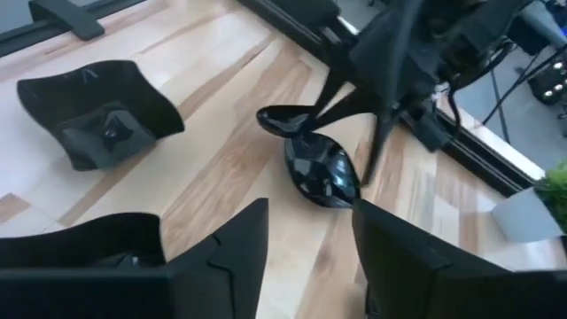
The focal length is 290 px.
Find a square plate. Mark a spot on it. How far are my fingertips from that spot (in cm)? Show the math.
Where the fingertips would meet: at (311, 210), depth ≈ 10.9 cm
Square plate: at (98, 112), depth ≈ 24.5 cm
Forward = object depth - fingertip depth = 24.5 - 10.9 = 13.6 cm
Right of the fingertips ≈ -16.9 cm
Down from the fingertips ≈ -6.0 cm
Straight-line distance = √(forward² + right² + down²) = √(13.6² + (-16.9)² + (-6.0)²) = 22.5 cm
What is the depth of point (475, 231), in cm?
39.5
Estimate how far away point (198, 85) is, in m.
0.318
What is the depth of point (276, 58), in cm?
40.8
